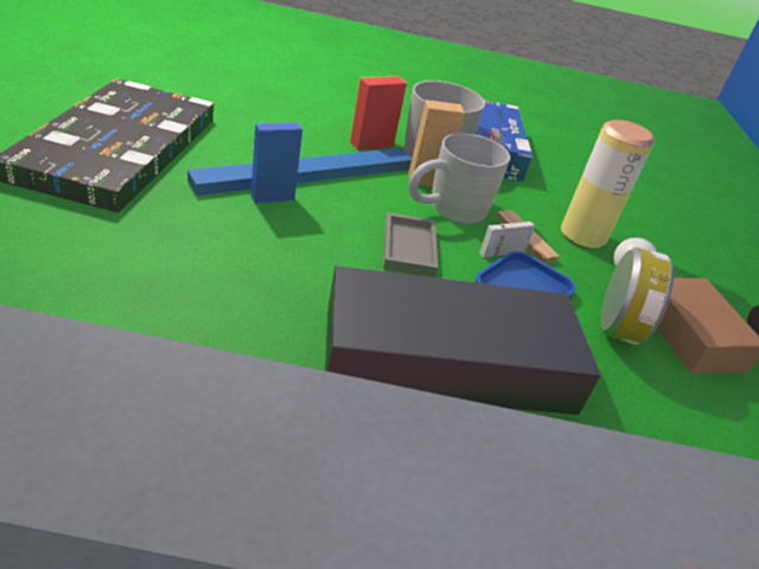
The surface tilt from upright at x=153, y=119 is 90 degrees.
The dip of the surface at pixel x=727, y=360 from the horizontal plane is 90 degrees.
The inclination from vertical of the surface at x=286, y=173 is 0 degrees.
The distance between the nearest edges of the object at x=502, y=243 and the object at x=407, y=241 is 4.9 cm.
